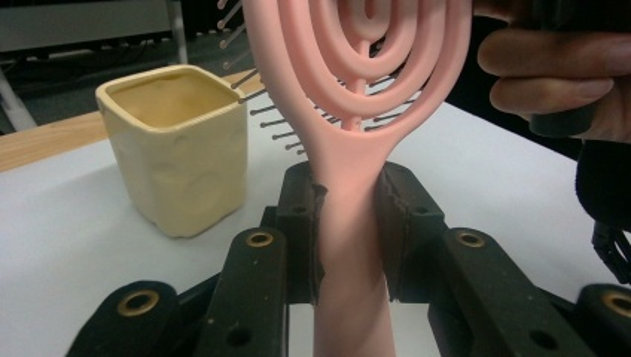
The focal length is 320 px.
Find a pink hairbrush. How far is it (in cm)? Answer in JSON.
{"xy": [301, 34], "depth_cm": 7.5}
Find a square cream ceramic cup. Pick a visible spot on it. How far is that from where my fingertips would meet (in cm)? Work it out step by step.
Where the fingertips would meet: pixel (345, 197), depth ≈ 11.2 cm
Square cream ceramic cup: pixel (174, 113), depth ≈ 27.6 cm
Forward = object depth - fingertip depth = 27.6 - 11.2 = 16.4 cm
Right of the fingertips ≈ -13.0 cm
Down from the fingertips ≈ -6.2 cm
Total distance = √(forward² + right² + down²) = √(16.4² + (-13.0)² + (-6.2)²) = 21.8 cm
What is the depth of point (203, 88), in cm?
26.6
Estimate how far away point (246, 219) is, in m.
0.294
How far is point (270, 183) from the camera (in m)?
0.334
